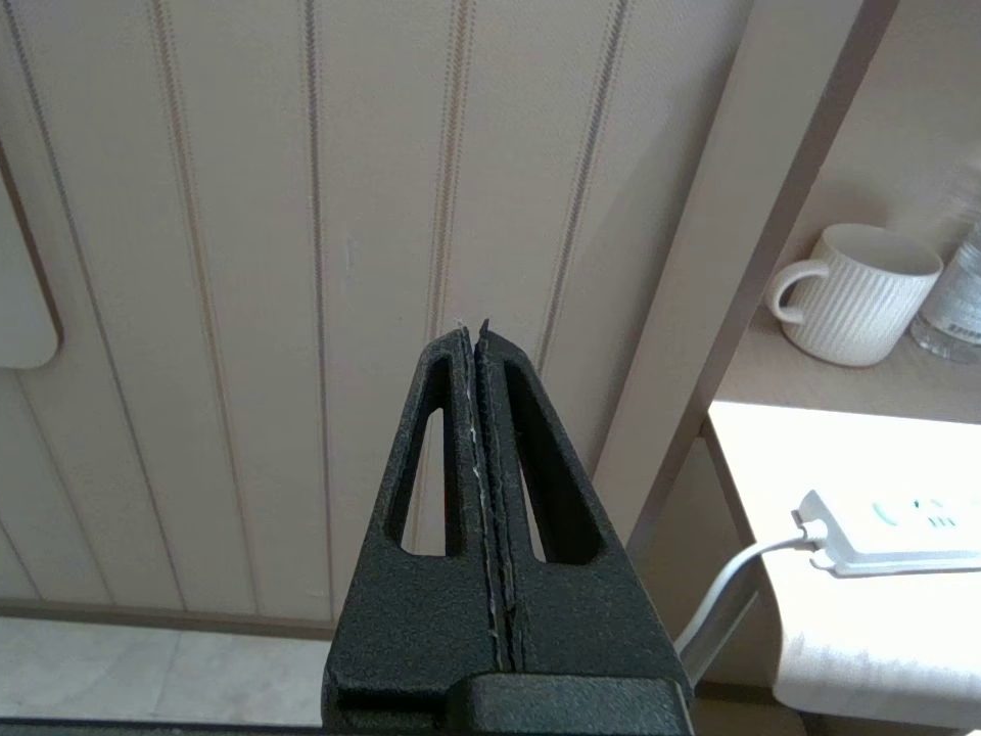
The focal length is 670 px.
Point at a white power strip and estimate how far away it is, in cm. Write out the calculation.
Position in the image: (899, 533)
Endpoints: (931, 495), (931, 570)
Size in the image = 570 - 495 = 75 px
True size ~ 5.0 cm
Depth = focal length * true size / size in the image = 670 * 5.0 / 75 = 44.7 cm
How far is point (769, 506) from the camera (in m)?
0.44
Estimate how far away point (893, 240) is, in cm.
55.6
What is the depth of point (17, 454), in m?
0.79
